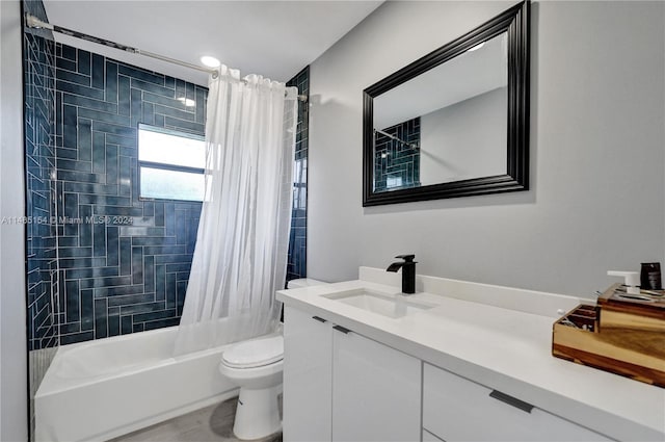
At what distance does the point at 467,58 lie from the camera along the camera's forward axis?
1.29 m

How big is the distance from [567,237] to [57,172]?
302 centimetres

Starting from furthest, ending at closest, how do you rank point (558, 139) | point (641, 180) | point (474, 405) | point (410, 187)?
1. point (410, 187)
2. point (558, 139)
3. point (641, 180)
4. point (474, 405)

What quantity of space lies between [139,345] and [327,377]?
184cm

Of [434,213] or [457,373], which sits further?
[434,213]

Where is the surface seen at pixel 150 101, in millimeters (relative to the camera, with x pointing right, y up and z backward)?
(-1539, 1008, -2412)

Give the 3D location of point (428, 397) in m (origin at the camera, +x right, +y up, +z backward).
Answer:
(0.25, -0.47, -0.75)

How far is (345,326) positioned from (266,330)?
1.40 m

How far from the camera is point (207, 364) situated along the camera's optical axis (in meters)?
1.94

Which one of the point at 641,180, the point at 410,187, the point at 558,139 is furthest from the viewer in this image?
the point at 410,187

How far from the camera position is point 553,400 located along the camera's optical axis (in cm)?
53

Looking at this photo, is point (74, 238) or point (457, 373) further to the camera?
point (74, 238)

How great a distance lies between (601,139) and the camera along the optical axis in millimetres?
919

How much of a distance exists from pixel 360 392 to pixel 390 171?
3.63 ft

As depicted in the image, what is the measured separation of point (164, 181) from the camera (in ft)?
8.17

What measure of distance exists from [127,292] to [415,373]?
8.01 feet

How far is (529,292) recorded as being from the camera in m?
1.06

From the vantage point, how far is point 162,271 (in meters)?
2.46

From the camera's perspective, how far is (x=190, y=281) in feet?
6.26

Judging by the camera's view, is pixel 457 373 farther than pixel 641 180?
No

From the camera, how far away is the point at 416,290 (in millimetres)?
1428

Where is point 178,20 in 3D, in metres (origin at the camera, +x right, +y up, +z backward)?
(-0.99, 1.29, -1.83)

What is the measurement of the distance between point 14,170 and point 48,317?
125cm
